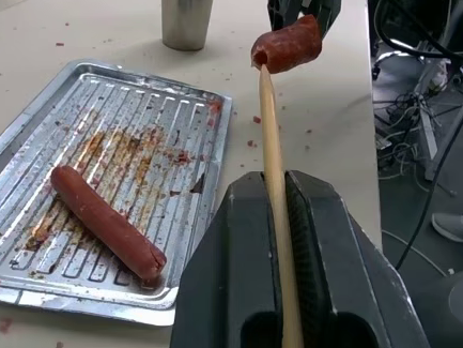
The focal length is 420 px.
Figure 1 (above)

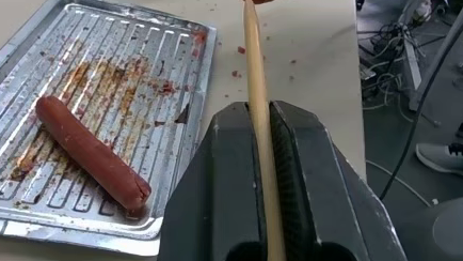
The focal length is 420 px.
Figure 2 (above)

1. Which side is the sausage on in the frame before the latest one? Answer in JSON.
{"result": "left"}
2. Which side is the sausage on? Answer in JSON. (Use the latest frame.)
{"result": "left"}
